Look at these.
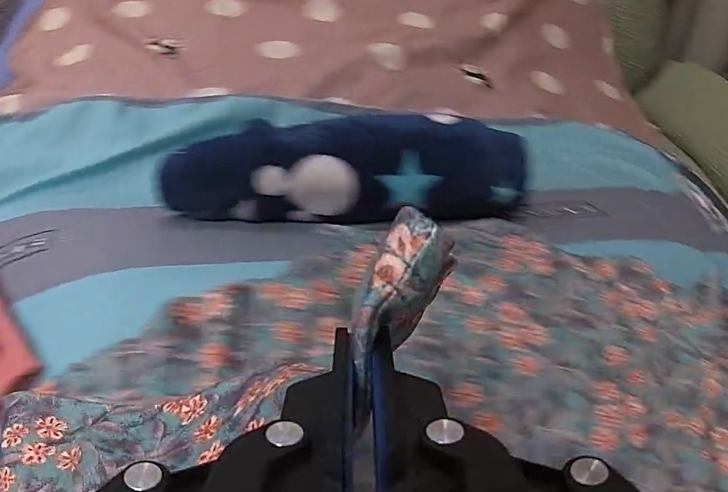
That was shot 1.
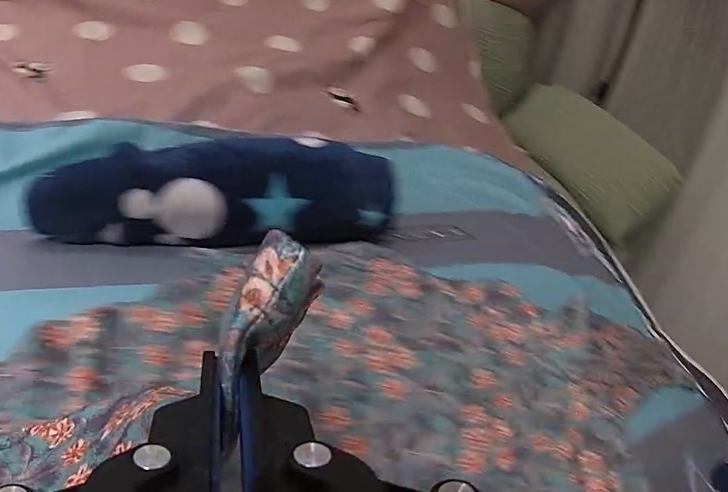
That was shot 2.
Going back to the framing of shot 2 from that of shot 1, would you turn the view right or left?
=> right
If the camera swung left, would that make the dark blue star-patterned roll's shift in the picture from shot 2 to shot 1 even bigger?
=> yes
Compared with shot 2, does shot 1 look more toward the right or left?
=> left
